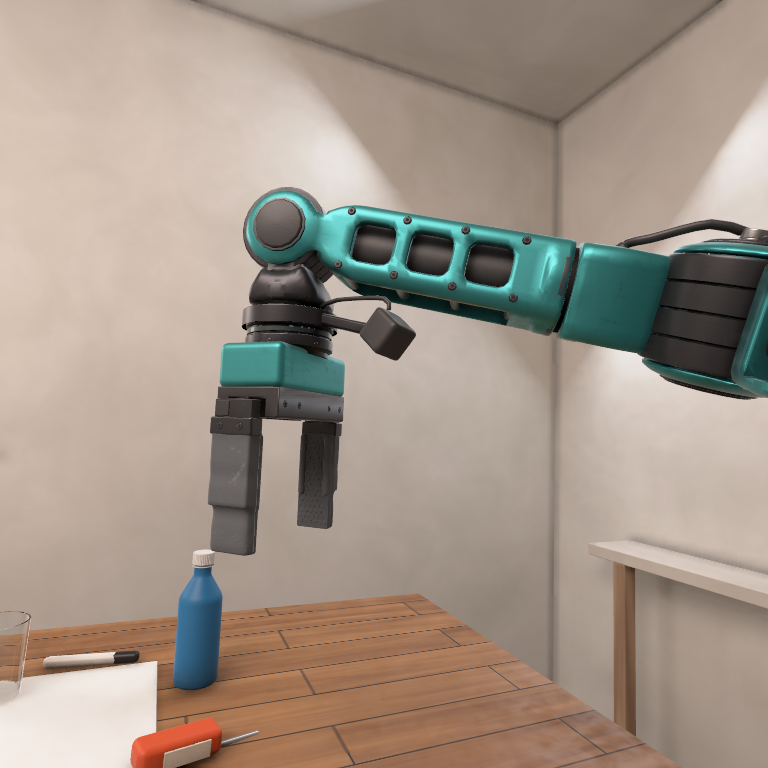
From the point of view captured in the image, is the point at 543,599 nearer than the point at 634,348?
No

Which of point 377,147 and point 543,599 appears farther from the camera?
point 543,599

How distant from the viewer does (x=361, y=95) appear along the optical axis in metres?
2.057

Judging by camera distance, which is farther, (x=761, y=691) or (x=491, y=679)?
(x=761, y=691)

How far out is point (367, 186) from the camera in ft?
6.693

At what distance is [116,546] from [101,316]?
2.367 ft

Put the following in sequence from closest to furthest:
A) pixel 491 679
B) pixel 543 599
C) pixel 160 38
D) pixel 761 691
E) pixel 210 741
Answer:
1. pixel 210 741
2. pixel 491 679
3. pixel 761 691
4. pixel 160 38
5. pixel 543 599

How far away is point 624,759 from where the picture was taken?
59.6 centimetres

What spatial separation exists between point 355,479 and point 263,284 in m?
1.632

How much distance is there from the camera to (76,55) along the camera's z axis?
1.665 metres

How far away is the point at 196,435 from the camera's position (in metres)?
1.729

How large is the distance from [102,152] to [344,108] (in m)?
0.893

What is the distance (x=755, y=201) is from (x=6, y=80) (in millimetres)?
2316

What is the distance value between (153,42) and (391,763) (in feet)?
6.972

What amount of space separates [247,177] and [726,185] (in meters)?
1.605

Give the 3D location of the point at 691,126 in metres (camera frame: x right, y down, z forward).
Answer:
(1.069, -0.895, 1.807)

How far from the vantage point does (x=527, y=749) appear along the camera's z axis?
60.8 cm

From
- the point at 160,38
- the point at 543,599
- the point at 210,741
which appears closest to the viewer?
the point at 210,741

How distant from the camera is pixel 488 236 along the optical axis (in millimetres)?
338

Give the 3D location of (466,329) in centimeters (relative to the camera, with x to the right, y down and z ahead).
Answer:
(34.5, -22.8, 217.6)

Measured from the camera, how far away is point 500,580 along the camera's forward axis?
2157 millimetres

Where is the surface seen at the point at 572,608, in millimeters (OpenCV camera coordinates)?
(781, 930, 2152)

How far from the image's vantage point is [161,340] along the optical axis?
1706mm
